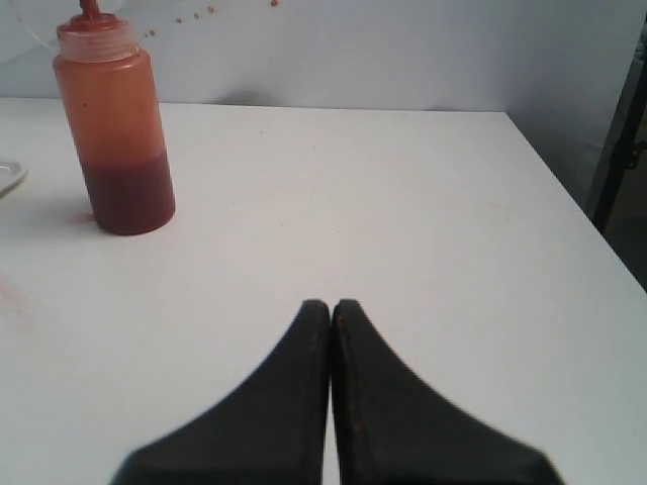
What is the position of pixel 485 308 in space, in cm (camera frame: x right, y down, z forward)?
(12.3, 6.5, 37.9)

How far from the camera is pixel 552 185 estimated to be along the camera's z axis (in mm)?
545

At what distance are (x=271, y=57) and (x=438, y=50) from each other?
0.733ft

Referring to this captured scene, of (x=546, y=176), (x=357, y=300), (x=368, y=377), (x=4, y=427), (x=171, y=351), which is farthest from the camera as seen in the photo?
(x=546, y=176)

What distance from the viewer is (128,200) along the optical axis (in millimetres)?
423

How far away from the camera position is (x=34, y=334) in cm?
34.4

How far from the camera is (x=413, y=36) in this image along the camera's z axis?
65.6cm

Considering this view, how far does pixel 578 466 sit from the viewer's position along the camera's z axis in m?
0.277

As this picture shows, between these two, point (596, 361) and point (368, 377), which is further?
point (596, 361)

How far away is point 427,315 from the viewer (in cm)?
37.1

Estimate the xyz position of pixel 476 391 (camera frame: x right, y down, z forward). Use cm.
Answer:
(9.7, 10.7, 31.7)

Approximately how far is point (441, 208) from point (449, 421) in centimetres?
44.3

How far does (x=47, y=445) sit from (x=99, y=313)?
0.102m

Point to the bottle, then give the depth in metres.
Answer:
(114,132), 0.387 metres

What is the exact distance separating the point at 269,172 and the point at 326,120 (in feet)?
0.535

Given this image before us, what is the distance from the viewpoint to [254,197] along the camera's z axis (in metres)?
0.502

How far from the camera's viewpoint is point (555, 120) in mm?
710

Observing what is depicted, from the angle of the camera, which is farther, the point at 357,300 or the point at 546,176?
the point at 546,176
